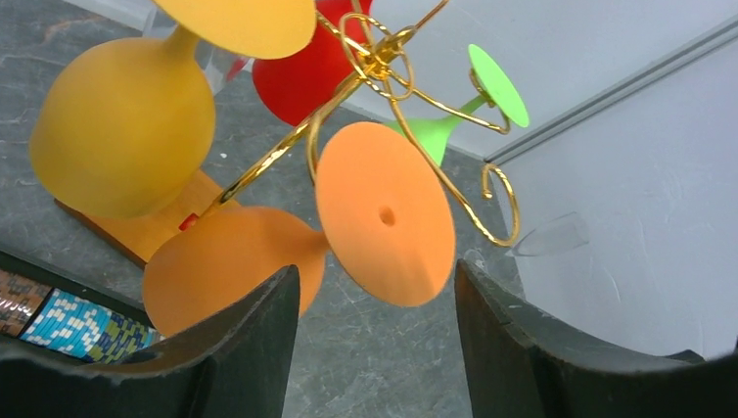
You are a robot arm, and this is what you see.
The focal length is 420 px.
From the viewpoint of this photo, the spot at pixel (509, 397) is 0.085 m away.
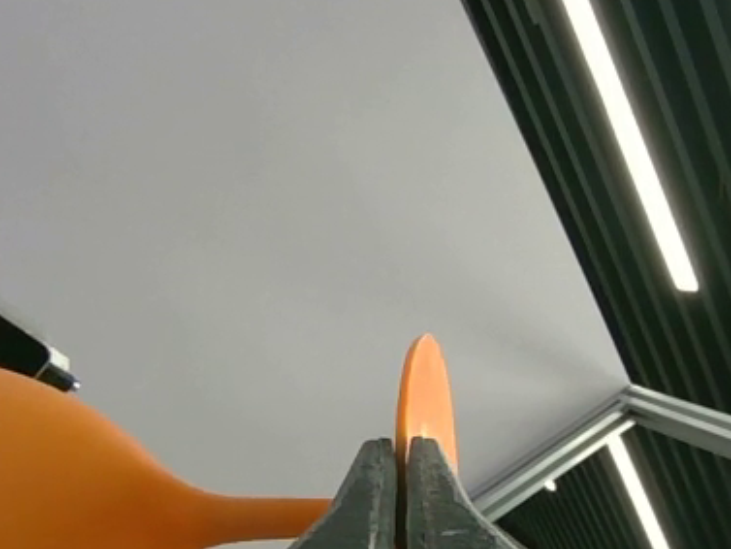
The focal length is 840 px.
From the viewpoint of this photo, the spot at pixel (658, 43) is 2.305 m away.
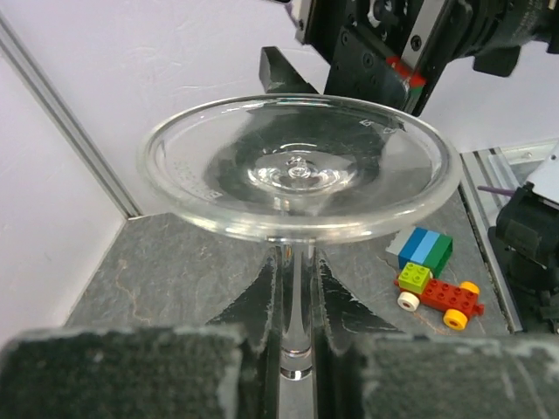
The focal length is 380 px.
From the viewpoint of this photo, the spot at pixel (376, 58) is 0.165 m away.
